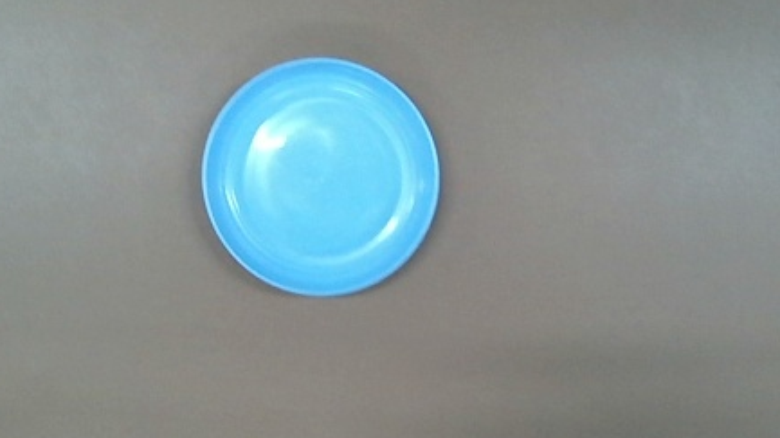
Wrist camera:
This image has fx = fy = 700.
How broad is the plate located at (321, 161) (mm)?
201
